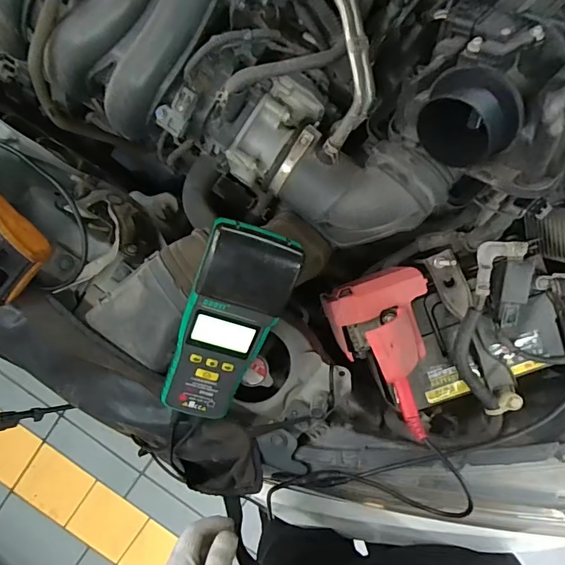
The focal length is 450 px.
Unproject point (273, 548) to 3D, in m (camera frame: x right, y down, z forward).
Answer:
(-0.016, 0.436, 0.712)

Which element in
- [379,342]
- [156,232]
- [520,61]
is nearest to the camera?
[520,61]

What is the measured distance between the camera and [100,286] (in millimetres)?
542

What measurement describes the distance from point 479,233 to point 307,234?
19.2cm

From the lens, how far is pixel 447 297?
1.692 ft

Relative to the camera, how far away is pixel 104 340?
0.52m

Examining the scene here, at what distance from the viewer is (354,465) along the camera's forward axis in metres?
0.50

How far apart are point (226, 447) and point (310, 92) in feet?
1.34

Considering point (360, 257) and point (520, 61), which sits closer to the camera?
point (520, 61)

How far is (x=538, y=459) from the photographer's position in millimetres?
476

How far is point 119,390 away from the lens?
55.2 cm

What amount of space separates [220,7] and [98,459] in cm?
132.0

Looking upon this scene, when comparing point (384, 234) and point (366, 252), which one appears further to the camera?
point (366, 252)

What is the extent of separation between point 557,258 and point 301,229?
12.52 inches

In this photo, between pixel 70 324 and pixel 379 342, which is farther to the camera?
pixel 70 324

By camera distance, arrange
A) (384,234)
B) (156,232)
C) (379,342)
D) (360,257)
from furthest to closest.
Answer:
(360,257), (156,232), (384,234), (379,342)

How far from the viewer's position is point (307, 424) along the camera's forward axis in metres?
0.53

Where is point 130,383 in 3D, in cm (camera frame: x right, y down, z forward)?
(-19.2, 12.8, 54.2)

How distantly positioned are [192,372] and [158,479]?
3.416ft

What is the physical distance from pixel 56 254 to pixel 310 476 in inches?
15.74

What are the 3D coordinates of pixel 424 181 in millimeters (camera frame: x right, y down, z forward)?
(131, -93, 460)

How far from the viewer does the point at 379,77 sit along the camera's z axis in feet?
1.72

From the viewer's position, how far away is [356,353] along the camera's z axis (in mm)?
519
